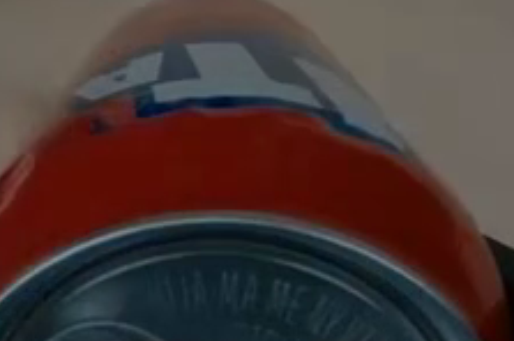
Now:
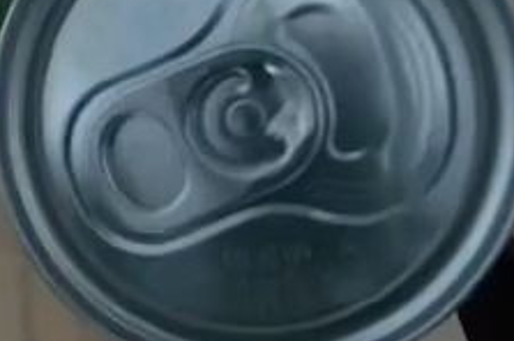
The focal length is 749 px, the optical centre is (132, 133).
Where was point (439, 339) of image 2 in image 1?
hidden
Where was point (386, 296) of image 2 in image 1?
moved
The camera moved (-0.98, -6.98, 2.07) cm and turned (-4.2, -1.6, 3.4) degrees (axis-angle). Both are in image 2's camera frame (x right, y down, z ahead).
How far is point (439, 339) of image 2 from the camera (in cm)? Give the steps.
Match in image 1: hidden, so can't triangulate
Depth by eye ≈ 18.9 cm
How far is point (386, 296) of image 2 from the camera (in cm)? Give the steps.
Match in image 1: it moved, so can't triangulate
Depth by eye ≈ 7.3 cm
